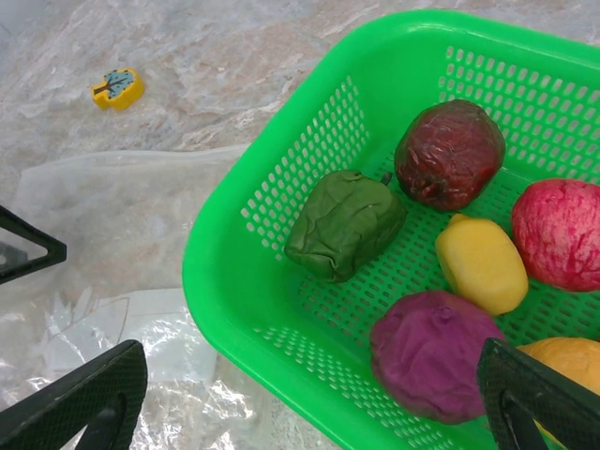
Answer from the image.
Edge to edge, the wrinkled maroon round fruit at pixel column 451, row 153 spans 0.065 metres.
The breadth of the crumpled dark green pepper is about 0.067 metres.
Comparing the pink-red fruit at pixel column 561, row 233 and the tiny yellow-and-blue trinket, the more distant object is the tiny yellow-and-blue trinket.
